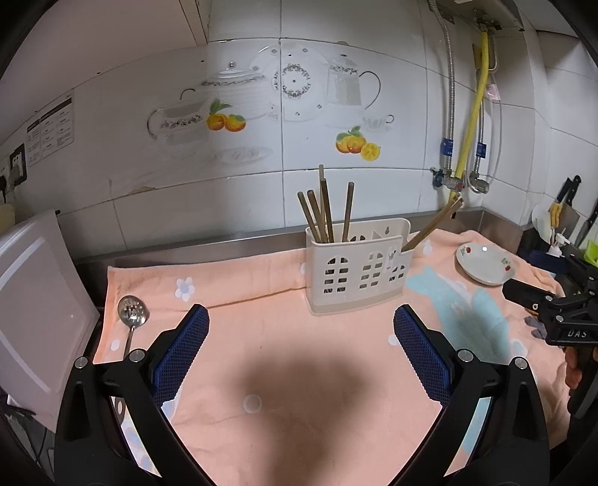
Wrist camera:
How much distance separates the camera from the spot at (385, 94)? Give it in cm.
about 36.7 cm
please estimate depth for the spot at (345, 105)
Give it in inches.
about 14.3 in
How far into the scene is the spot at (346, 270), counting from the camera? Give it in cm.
about 35.0 cm
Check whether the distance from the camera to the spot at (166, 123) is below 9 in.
no
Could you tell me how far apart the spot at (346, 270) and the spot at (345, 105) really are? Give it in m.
about 0.293 m
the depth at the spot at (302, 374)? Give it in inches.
about 11.1 in
